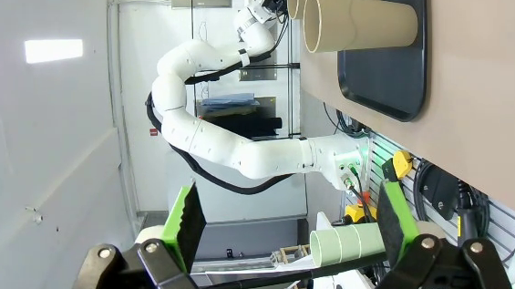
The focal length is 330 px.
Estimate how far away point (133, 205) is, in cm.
412.3
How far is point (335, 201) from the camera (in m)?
3.309
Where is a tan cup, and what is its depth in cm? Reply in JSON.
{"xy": [340, 22], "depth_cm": 42.5}
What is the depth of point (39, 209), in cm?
190.6
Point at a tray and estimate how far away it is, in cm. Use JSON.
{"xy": [383, 78], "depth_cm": 57.6}
